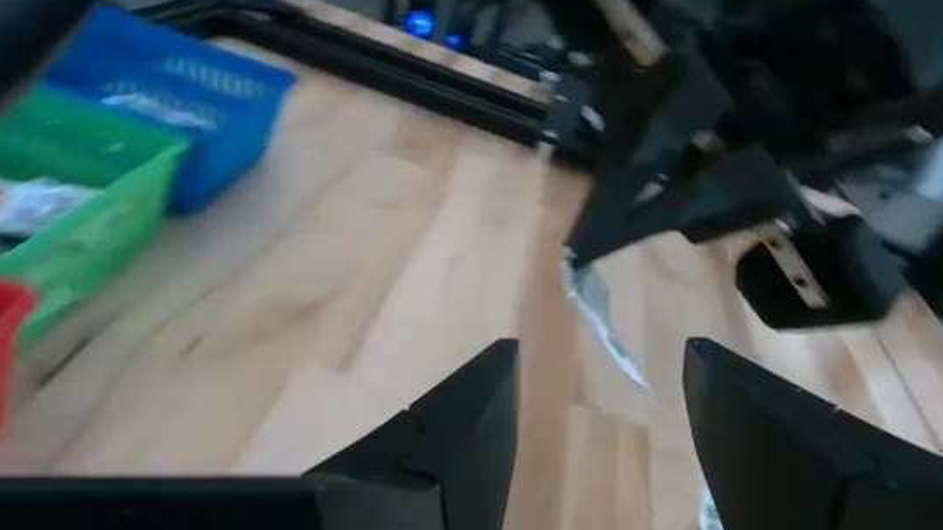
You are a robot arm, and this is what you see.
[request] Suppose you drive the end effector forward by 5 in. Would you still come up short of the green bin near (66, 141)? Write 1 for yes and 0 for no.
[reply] 1
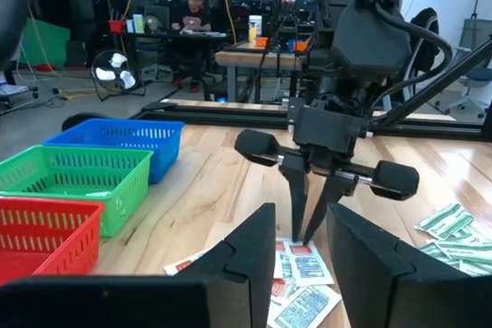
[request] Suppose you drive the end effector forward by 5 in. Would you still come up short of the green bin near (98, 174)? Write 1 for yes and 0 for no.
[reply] 1
